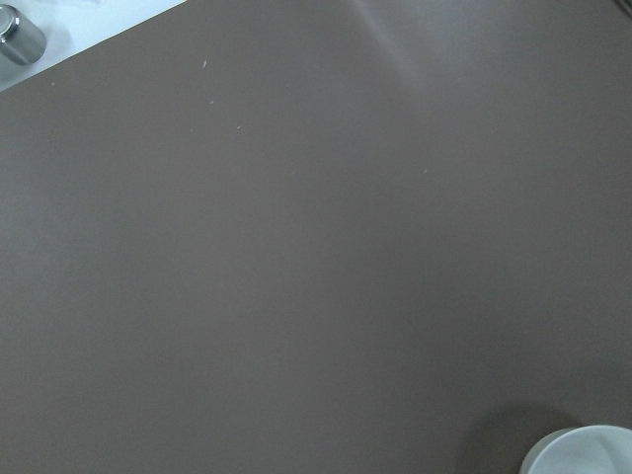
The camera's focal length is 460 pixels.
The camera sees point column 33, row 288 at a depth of 44.0 cm.
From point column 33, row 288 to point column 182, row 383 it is 17.6 cm.
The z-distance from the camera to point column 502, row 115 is 42.3 cm.
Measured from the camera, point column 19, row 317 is 43.6 cm away.
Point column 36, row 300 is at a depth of 43.7 cm.
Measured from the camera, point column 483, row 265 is 39.9 cm away.
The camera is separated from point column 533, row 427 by 37.1 cm.
